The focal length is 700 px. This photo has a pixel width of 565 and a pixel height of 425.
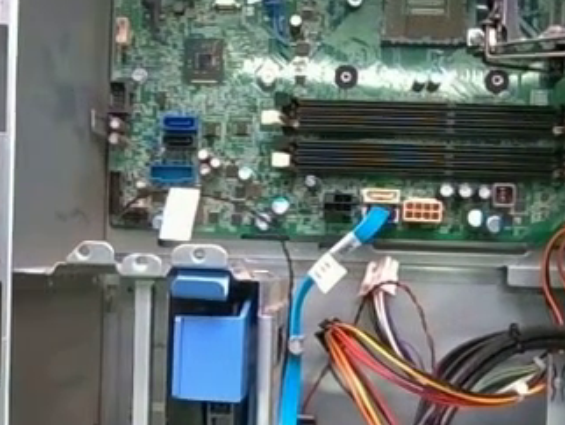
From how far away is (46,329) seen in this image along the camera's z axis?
0.299 metres

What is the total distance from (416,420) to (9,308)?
18.1 centimetres

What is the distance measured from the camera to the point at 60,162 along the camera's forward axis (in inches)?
12.46

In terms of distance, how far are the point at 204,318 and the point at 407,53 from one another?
0.676 feet

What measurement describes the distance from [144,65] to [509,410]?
264 mm

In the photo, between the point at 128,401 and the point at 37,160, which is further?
the point at 128,401

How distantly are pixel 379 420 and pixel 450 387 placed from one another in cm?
3.3

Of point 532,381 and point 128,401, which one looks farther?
point 128,401

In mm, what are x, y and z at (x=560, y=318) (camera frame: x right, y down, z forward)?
(135, 52, 331)

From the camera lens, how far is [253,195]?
36.0 centimetres

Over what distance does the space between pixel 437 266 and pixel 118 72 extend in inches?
7.66

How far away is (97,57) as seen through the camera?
36.0 centimetres

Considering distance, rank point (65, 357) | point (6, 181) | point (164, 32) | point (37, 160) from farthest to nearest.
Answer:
point (164, 32)
point (65, 357)
point (37, 160)
point (6, 181)

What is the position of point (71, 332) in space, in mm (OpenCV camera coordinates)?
(-101, 57, 328)

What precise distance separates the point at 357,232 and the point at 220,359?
0.111 m

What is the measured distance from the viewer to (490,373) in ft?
1.066

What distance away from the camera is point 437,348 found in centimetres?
35.8

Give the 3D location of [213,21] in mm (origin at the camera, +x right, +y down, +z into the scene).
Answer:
(-36, -97, 372)

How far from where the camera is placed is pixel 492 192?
346mm

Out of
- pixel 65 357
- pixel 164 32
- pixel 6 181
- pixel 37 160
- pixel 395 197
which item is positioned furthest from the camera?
pixel 164 32

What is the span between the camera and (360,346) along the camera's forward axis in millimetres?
301

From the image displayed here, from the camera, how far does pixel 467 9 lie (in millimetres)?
361

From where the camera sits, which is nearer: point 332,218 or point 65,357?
point 65,357
